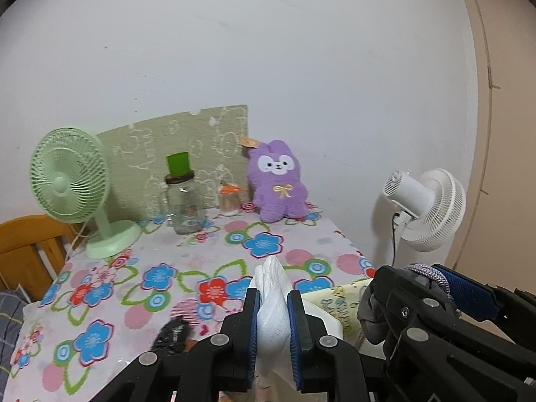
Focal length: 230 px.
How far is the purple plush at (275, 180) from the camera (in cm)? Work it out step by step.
True size ≈ 12.0 cm
Edge pixels: (252, 186), (299, 176)
Size in pixels = √((299 − 252)² + (186 − 176)²) = 48 px
Distance = focal length × true size ÷ size in pixels = 230 × 12.0 ÷ 48 = 57.5 cm
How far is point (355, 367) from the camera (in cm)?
6.0
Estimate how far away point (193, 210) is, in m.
0.512
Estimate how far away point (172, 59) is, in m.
0.435
